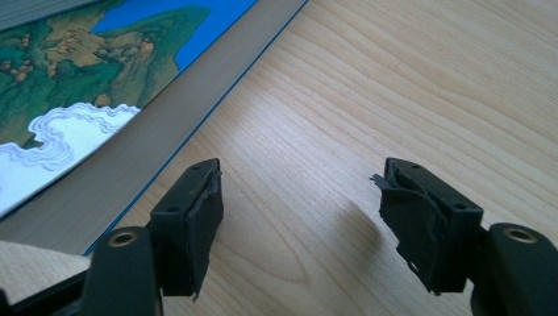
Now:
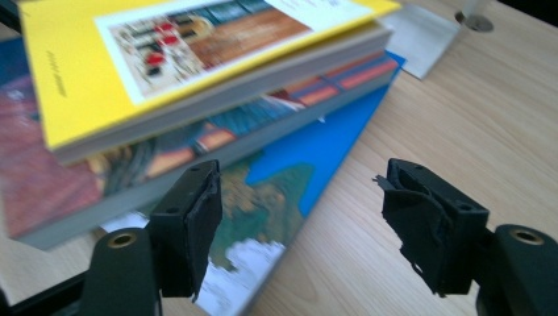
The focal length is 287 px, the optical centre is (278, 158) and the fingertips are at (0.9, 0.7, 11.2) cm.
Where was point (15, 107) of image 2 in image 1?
out of view
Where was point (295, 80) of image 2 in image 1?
out of view
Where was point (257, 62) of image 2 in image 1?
out of view
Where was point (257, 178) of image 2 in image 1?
[113, 25]
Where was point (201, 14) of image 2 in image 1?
out of view
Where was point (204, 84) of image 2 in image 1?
out of view
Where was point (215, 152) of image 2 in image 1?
out of view
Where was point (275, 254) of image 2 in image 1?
[120, 121]
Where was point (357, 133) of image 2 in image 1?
out of view
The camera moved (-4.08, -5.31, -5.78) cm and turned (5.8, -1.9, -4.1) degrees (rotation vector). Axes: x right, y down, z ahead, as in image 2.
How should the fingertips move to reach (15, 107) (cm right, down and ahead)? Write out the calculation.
In image 1: out of view, so can't triangulate
Estimated depth ~ 16.2 cm
Right of the camera ~ -15.0 cm
Down from the camera ~ -2.9 cm
From the fingertips = (right, down, depth) - fingertips = (-15.0, -2.9, 16.2) - (0.9, 0.7, 11.2) = (-15.9, -3.6, 5.0) cm
Between the fingers? no
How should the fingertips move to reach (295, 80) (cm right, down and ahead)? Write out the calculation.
In image 1: out of view, so can't triangulate
Estimated depth ~ 18.7 cm
Right of the camera = (x - centre x) * depth / focal length = (295 - 278) * 18.7 / 287 = 1.1 cm
Down from the camera = (y - centre y) * depth / focal length = (80 - 158) * 18.7 / 287 = -5.1 cm
From the fingertips = (right, down, depth) - fingertips = (1.1, -5.1, 18.7) - (0.9, 0.7, 11.2) = (0.2, -5.8, 7.5) cm
Between the fingers? no
